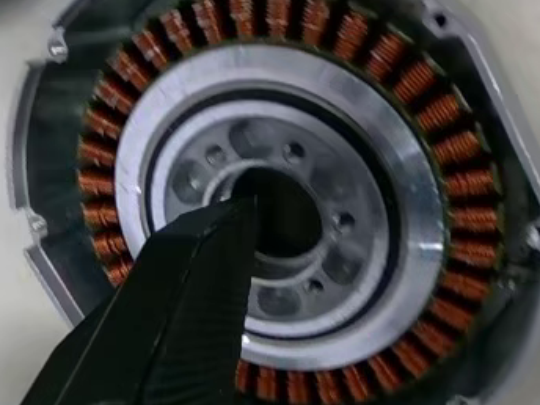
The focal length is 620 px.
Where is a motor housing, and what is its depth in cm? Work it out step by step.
Location: (281, 197)
Opposite edges: (70, 6), (515, 362)
Apparent size = sqrt((515 - 70)^2 + (362 - 6)^2) = 570 px
Physical size: about 9.6 cm
Distance = focal length * physical size / apparent size = 620 * 9.6 / 570 = 10.4 cm
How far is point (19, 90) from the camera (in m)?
0.109
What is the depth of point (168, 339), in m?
0.063
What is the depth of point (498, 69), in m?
0.105
